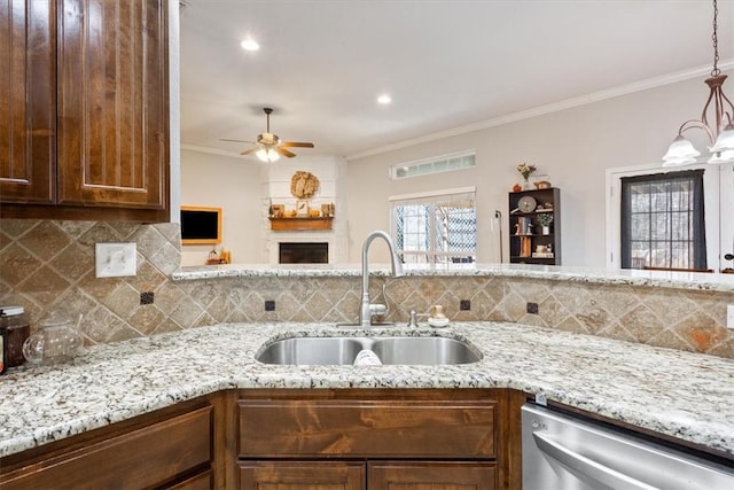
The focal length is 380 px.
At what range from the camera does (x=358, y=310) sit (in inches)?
70.5

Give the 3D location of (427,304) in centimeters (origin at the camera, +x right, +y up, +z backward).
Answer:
(28, -28, -180)

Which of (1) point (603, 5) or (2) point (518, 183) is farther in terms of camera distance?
(2) point (518, 183)

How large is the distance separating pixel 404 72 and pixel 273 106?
175cm

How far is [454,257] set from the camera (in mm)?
5809

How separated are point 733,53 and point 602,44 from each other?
1191 millimetres

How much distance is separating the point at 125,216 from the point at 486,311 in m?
1.52

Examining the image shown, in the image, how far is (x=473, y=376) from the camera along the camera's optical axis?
1086mm

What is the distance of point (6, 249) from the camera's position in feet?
4.08

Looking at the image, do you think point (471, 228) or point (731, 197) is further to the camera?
point (471, 228)

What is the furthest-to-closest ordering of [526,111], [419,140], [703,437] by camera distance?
[419,140]
[526,111]
[703,437]

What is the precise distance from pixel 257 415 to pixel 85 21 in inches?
49.9

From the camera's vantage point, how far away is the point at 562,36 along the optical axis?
3.05 meters

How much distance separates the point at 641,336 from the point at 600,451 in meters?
0.69

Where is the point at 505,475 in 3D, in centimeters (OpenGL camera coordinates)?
(39, -65, -107)

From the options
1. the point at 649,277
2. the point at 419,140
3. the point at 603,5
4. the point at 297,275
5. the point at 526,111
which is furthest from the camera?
the point at 419,140

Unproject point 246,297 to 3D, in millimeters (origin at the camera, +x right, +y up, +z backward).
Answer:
(-568, -248, -1788)

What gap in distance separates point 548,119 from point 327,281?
418cm

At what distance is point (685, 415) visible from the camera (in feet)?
2.77

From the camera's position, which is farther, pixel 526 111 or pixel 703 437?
pixel 526 111

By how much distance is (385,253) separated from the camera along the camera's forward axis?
677cm

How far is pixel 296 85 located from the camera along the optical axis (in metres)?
4.03

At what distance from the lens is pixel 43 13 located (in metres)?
1.06
